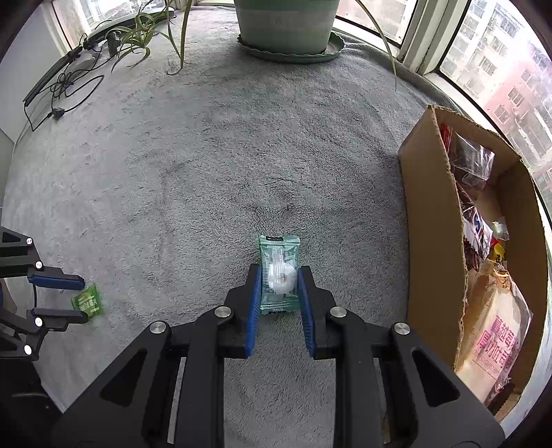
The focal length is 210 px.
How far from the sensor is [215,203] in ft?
0.475

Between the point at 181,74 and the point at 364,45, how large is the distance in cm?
26.8

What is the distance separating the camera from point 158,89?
0.197 meters

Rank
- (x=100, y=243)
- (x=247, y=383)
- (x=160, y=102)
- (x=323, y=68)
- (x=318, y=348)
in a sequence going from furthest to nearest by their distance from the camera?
(x=323, y=68) → (x=160, y=102) → (x=100, y=243) → (x=247, y=383) → (x=318, y=348)

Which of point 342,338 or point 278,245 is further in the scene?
point 278,245

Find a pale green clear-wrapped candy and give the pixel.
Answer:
[279, 272]

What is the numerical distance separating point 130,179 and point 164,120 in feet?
0.227

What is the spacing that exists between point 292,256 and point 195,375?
89mm

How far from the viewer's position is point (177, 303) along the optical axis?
12.0 centimetres

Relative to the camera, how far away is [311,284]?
10.0cm

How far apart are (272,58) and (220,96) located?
0.284ft

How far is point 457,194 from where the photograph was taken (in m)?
0.080

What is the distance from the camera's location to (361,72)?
8.25 inches

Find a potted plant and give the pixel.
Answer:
(286, 27)

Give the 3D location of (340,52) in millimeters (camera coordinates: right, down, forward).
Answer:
(81, -212, 203)

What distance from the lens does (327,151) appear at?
0.161 meters

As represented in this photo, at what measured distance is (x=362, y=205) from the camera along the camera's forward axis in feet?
0.475

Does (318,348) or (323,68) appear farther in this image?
(323,68)

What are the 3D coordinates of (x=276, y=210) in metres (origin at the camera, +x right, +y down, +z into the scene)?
(0.000, -0.005, 0.143)

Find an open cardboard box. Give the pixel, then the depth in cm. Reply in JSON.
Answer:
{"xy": [431, 214], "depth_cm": 10.6}
